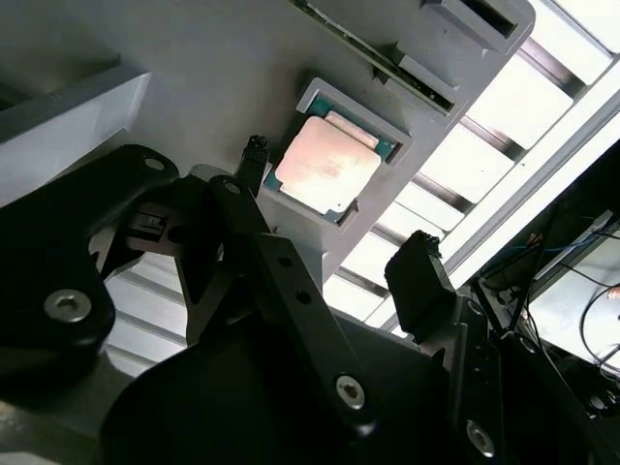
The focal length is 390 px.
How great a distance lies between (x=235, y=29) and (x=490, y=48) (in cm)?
11.2

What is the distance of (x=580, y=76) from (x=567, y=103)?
13 mm

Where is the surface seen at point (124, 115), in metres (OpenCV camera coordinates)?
(-0.090, -0.056, 0.186)

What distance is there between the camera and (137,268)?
0.847 ft

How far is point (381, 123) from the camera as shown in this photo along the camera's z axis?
0.183 m

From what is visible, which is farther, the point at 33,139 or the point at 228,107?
the point at 228,107

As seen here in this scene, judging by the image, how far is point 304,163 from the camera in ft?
0.627

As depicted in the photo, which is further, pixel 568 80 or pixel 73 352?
pixel 568 80

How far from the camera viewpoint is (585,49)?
181mm

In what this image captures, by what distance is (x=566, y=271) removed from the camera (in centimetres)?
113.6

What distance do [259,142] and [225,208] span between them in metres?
0.052

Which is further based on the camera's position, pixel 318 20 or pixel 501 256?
pixel 501 256

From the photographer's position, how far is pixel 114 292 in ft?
0.879

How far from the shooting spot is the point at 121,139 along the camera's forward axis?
0.662 feet

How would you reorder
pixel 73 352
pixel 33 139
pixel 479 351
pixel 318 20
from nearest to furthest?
pixel 73 352, pixel 479 351, pixel 33 139, pixel 318 20

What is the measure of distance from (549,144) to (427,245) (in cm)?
12.0

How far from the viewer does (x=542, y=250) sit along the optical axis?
105.9cm

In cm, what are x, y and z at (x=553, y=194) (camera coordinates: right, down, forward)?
(14.3, -2.1, 22.2)

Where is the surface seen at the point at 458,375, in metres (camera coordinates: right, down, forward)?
(0.031, 0.030, 0.080)

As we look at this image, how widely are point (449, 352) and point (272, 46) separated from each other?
15.0cm

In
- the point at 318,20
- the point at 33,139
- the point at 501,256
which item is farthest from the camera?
the point at 501,256

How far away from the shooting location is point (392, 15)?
0.168 metres

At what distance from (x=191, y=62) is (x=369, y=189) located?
4.36 inches
